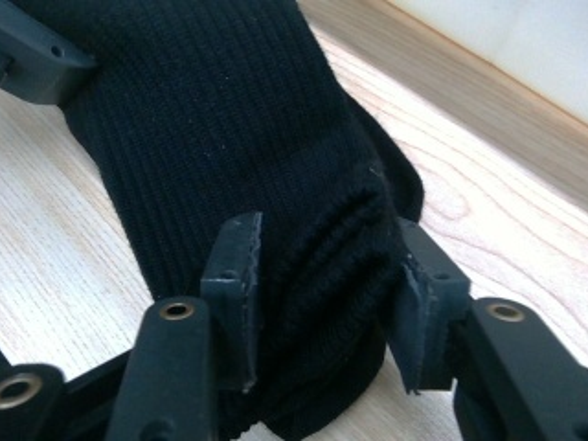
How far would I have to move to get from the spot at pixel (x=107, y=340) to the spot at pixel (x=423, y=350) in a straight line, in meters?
~0.10 meters.
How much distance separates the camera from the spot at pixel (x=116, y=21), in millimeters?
~92 millimeters.
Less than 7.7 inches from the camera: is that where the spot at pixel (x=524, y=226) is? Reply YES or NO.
YES.
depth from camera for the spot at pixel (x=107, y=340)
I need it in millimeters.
~121 millimeters.
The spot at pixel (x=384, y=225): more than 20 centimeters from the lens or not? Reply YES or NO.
NO.
